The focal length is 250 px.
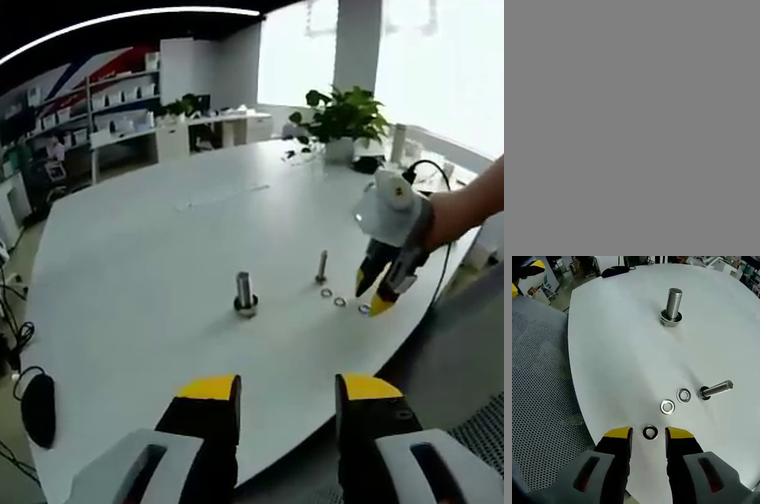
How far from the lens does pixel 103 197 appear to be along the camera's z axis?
816 mm

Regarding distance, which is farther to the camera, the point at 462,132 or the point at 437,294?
the point at 462,132

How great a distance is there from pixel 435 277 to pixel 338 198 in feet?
1.237

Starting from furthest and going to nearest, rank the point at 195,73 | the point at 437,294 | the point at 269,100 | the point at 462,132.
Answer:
the point at 195,73, the point at 269,100, the point at 462,132, the point at 437,294

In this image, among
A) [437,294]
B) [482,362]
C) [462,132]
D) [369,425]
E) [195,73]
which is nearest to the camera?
[369,425]

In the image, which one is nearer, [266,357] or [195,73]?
[266,357]

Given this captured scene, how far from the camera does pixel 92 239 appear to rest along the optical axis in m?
0.572

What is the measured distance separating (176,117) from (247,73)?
73.70 inches

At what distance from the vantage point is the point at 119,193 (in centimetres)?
82.3

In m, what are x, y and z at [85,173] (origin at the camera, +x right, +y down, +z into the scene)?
(-3.273, -1.519, 3.965)

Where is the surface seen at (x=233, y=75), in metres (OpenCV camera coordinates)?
(-0.476, -3.422, 4.064)

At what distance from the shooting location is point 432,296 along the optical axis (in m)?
0.358

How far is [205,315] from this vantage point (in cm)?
36.4

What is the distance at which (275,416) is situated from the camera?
0.780ft

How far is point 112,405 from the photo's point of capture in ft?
0.796

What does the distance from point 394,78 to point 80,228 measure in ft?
9.634

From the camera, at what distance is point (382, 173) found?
22.6 cm

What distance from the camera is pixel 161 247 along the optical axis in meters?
0.517

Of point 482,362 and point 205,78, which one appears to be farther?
point 205,78

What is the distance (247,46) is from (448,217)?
4.927m

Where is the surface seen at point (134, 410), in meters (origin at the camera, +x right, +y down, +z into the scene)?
(-0.151, 0.188, 0.241)

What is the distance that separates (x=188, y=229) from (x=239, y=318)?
0.292 meters

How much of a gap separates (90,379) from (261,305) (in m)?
0.285
